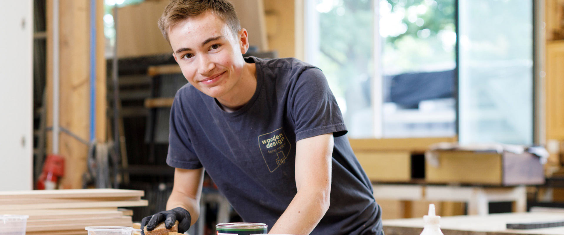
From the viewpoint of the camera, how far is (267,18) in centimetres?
635

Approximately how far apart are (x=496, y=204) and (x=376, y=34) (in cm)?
256

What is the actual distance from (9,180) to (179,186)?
1552 millimetres

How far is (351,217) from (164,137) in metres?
3.36

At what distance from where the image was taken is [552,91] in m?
4.95

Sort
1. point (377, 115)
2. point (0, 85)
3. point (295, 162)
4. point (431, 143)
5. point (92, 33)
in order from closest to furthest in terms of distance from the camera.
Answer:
point (295, 162) → point (0, 85) → point (92, 33) → point (431, 143) → point (377, 115)

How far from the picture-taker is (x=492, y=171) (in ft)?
10.8

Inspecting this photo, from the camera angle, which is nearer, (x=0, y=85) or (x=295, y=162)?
(x=295, y=162)

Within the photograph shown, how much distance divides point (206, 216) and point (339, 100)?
273 cm

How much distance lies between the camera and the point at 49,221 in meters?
1.39

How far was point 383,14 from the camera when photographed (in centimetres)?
634

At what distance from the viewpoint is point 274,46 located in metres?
6.29

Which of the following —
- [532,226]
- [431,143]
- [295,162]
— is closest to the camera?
[295,162]

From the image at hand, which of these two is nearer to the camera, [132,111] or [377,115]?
[132,111]

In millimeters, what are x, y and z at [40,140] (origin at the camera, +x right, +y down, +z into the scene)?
(-1558, 149, 3412)

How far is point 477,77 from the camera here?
5.81 m

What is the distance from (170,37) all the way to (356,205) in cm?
67

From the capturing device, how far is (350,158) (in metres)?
1.47

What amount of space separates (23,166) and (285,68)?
196 centimetres

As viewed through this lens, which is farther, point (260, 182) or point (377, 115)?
point (377, 115)

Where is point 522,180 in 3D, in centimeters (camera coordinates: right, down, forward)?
(155, 40, 340)

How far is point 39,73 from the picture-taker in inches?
146

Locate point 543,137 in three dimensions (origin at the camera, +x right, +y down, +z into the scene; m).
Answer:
(2.51, 0.19, 5.05)
